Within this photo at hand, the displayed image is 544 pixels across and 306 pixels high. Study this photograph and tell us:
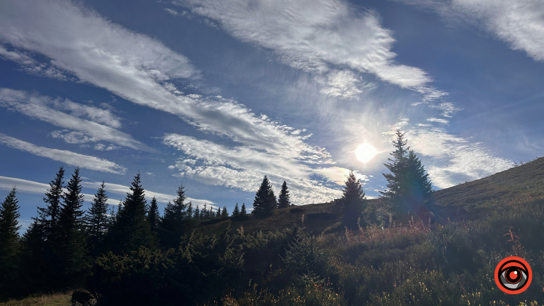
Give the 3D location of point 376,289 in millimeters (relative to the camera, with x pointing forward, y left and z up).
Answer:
(7242, -2927, -3818)

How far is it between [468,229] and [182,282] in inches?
412

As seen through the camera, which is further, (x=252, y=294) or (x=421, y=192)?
(x=421, y=192)

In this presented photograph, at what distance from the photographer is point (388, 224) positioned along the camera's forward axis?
20188mm

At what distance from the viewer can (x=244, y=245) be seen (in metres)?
13.2

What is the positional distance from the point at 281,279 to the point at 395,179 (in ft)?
71.3

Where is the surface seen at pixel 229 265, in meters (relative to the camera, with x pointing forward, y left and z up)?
(9.74, 1.59, -4.22)

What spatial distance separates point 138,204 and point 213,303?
22.6m

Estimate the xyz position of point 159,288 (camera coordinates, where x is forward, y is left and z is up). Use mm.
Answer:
(8430, 3642, -4400)

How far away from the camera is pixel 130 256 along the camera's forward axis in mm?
9695

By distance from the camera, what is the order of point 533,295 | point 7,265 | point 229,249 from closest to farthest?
point 533,295 → point 229,249 → point 7,265

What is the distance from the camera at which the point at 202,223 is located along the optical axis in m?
39.4

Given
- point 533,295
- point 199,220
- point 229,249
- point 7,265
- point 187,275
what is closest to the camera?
point 533,295

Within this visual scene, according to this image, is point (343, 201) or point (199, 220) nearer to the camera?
point (343, 201)

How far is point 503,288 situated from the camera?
5.12 meters

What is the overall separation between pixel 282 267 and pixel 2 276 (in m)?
25.6

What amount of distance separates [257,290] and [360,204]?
57.1ft

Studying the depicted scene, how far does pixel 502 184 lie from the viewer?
85.8 feet

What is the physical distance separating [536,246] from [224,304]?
9240mm

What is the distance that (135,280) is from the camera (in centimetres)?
839

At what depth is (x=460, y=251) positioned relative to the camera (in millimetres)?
8383

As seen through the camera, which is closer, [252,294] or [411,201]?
[252,294]

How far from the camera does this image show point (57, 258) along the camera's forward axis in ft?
76.4
